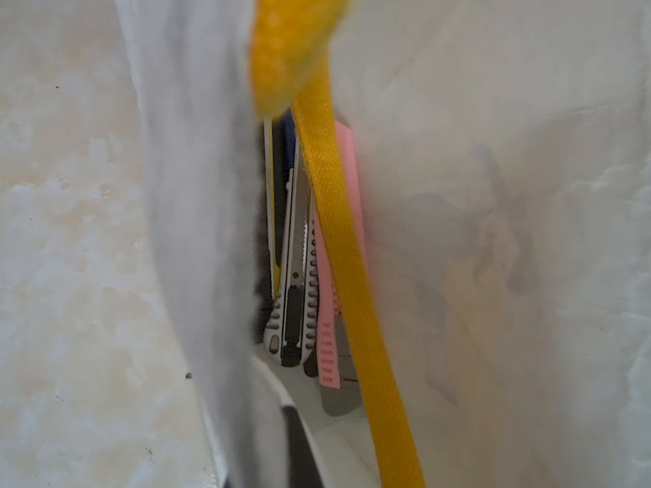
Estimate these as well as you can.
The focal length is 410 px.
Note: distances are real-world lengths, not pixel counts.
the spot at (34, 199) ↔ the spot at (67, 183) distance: 1 in
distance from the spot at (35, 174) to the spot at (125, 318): 4 in
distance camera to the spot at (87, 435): 11 in
